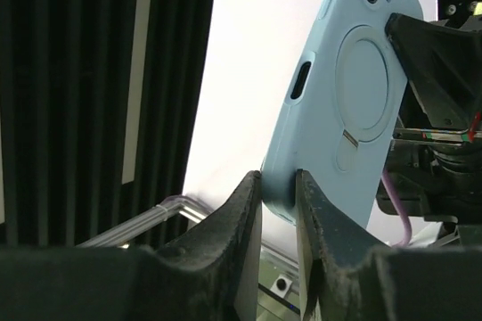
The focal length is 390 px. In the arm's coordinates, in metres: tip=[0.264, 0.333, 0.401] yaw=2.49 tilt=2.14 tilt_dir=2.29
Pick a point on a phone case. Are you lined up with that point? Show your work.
Phone case: pixel (347, 83)
Going straight down, the gripper lands at: (281, 179)
Error right in the picture ≈ 0.056 m
Error up in the picture ≈ -0.013 m, after correcting for the viewing angle (in raw pixels, the point is above the landing spot)
Picture right, in the arm's axes = (cos(yaw), sin(yaw)) = (cos(2.49), sin(2.49)) = (-0.795, 0.606)
Picture up, in the arm's axes = (-sin(yaw), cos(yaw)) = (-0.606, -0.795)
Move = error right × picture right + error up × picture up = 0.056 × (-0.795, 0.606) + (-0.013) × (-0.606, -0.795) = (-0.037, 0.044) m
Target = tip + move = (0.264, 0.333) + (-0.037, 0.044) = (0.227, 0.377) m
Length of the move = √((-0.037)² + 0.044²) = 0.057 m
Lined up (within 0.02 m)? 0.057 ≥ 0.02, so no
